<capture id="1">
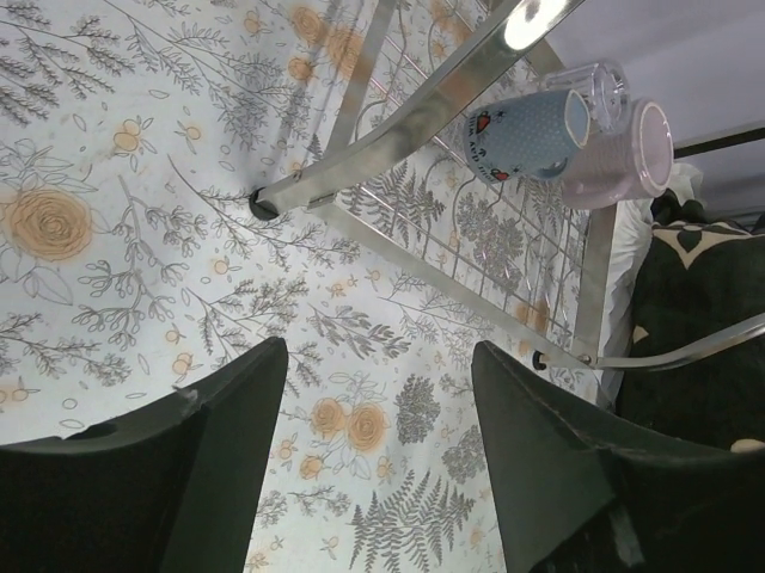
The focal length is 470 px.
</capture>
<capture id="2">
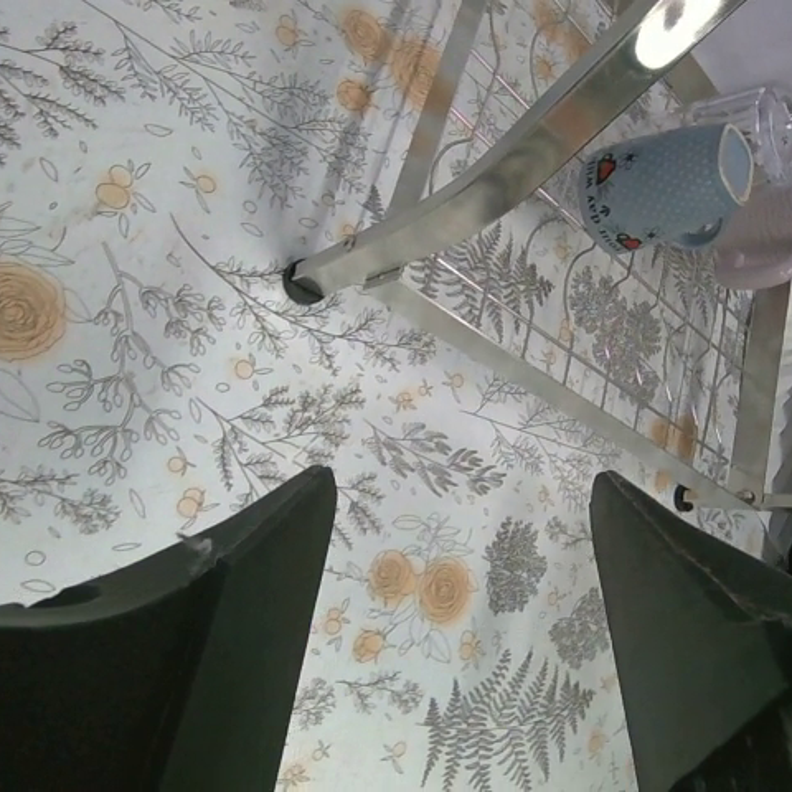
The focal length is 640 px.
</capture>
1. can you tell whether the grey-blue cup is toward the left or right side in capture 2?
Right.
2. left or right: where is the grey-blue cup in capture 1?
Right.
